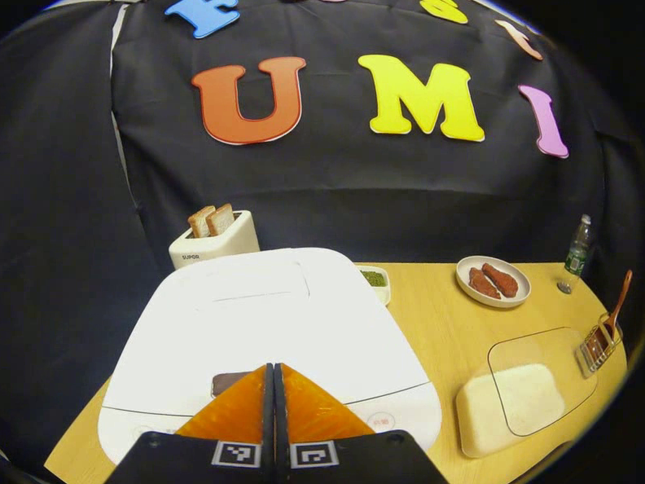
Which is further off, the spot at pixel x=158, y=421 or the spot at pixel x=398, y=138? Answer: spot at pixel x=398, y=138
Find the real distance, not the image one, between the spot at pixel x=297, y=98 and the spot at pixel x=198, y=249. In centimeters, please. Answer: 50.5
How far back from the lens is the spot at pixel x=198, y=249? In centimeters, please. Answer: 38.3
